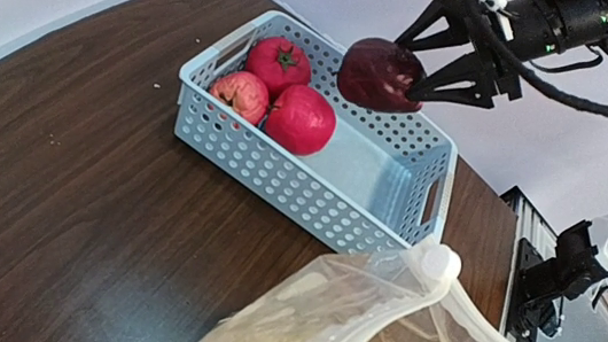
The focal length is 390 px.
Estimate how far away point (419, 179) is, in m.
0.488
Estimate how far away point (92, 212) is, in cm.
31.4
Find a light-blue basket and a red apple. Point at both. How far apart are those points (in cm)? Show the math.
Light-blue basket: pixel (337, 201), depth ≈ 34.6 cm
Red apple: pixel (240, 90), depth ≈ 37.0 cm
Difference across the image ≈ 14.7 cm
Depth difference = 37.0 − 34.6 = 2.4 cm
Distance = √(difference across the image² + depth difference²) = √(14.7² + 2.4²) = 14.9 cm
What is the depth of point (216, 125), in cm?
34.8
